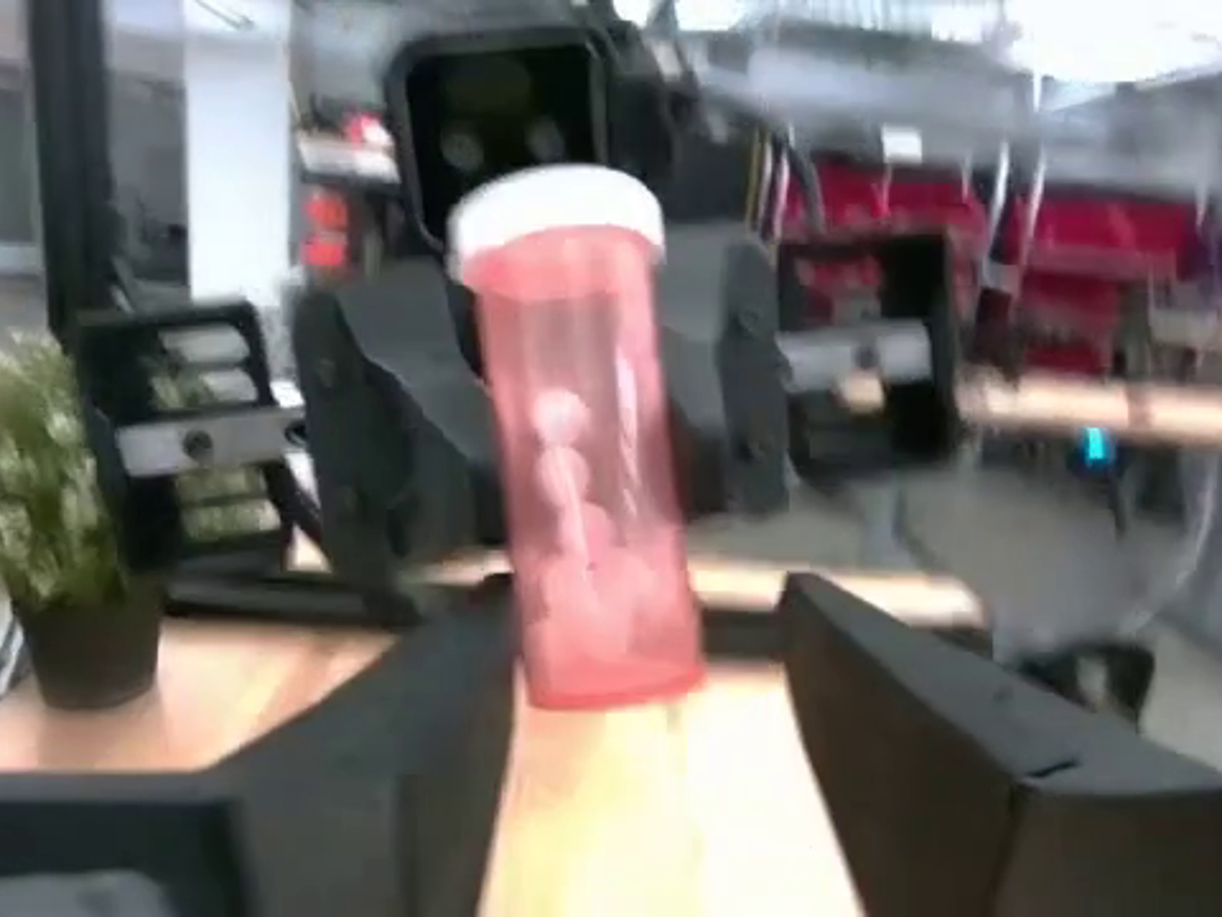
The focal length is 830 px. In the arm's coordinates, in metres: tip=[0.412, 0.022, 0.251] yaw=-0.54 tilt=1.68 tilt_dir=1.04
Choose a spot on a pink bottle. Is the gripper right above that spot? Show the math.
Pink bottle: pixel (556, 230)
Going straight down, the gripper lands at: (649, 602)
Gap right in the image ≈ -0.016 m
Gap up in the image ≈ 0.003 m
Image right, in the arm's axes = (cos(yaw), sin(yaw)) = (cos(-0.54), sin(-0.54)) = (0.858, -0.514)
Image up, in the arm's axes = (-sin(yaw), cos(yaw)) = (0.514, 0.858)
Move = gap right × image right + gap up × image up = -0.016 × (0.858, -0.514) + 0.003 × (0.514, 0.858) = (-0.012, 0.011) m
Target = tip + move = (0.412, 0.022) + (-0.012, 0.011) = (0.400, 0.033) m
Distance to move = √((-0.012)² + 0.011²) = 0.016 m
Lined up (within 0.02 m)? 0.016 < 0.02, so yes
